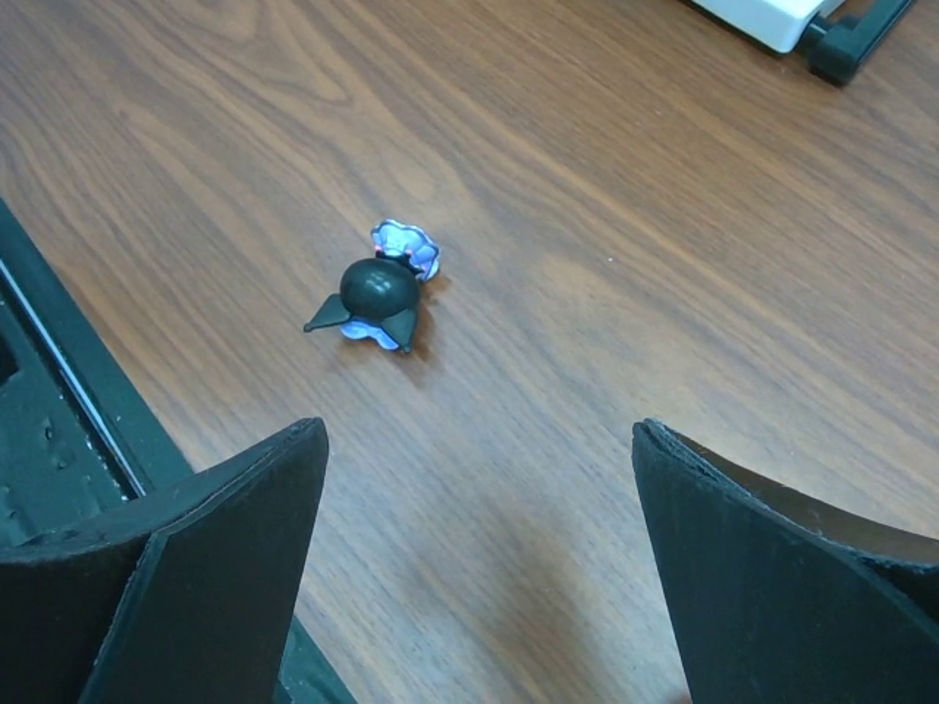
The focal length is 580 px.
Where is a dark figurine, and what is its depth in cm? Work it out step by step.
Pixel: (376, 301)
Edge pixels: (357, 340), (397, 222)
Apparent size = √((397 - 357)² + (340 - 222)²) = 125 px
Real size ≈ 5.7 cm
Distance = focal length × real size / apparent size = 580 × 5.7 / 125 = 26.4 cm
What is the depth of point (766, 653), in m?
0.078
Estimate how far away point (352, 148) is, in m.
0.314
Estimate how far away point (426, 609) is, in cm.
23.4
